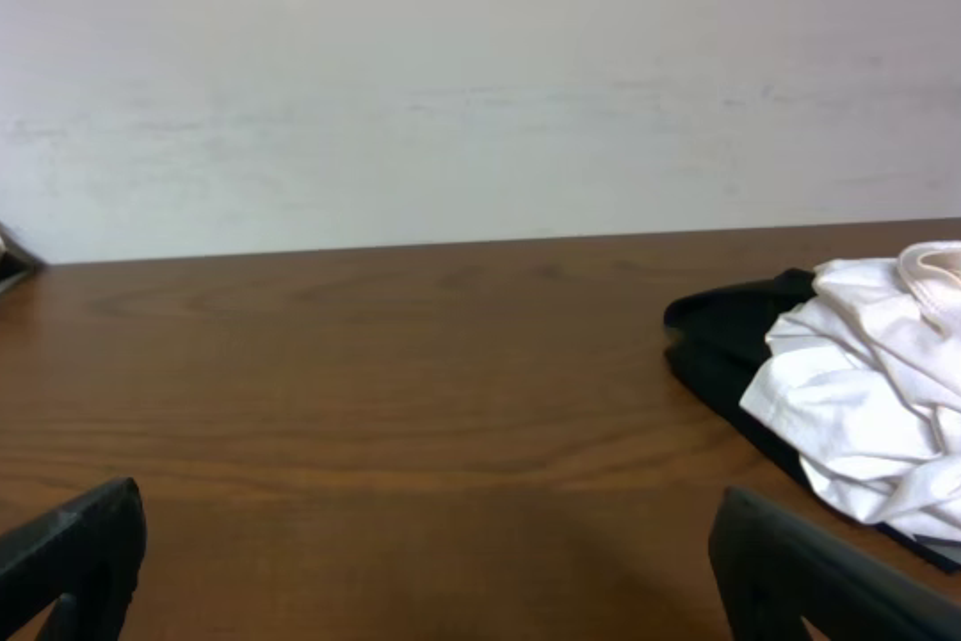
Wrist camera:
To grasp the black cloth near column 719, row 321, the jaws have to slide right.
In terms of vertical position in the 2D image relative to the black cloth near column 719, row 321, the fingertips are further down.
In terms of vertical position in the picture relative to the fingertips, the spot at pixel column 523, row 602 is further down.
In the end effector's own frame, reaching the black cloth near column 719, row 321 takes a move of 19.7 cm to the right, 9.3 cm down and 28.5 cm forward.
